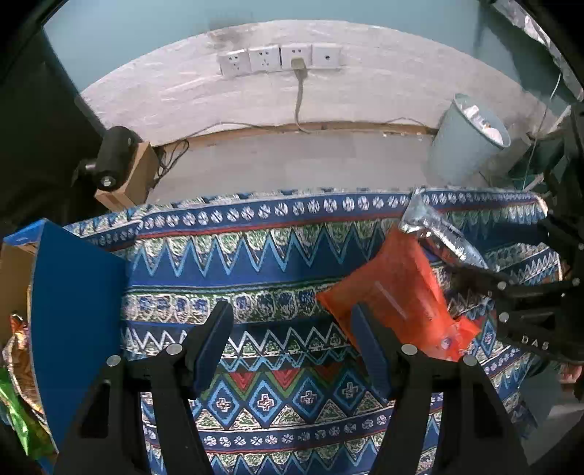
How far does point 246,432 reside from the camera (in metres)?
0.142

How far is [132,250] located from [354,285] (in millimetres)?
208

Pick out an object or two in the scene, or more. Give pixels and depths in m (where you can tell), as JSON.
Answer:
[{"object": "blue box", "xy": [72, 310]}, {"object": "patterned cloth", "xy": [277, 255], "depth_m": 0.188}, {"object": "orange pouch", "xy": [394, 292], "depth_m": 0.153}]

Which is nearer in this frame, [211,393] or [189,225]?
[211,393]

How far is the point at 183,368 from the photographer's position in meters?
0.066

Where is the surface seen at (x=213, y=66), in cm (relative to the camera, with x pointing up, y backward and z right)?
(50.5, -45.1, -21.7)

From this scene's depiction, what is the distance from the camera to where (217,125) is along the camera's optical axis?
26.27 inches

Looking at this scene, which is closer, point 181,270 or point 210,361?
point 210,361

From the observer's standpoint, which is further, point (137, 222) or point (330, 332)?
point (137, 222)

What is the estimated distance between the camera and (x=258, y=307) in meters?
0.179

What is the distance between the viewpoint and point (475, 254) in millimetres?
160

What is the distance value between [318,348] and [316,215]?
113 mm

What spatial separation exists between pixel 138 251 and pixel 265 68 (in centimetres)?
59.6

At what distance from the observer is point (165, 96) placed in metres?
0.504

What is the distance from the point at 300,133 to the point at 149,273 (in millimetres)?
709

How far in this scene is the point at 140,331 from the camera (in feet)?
0.509

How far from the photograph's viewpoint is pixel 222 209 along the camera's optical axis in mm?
190

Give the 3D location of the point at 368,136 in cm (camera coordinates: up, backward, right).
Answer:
(39.9, -71.0, 28.5)
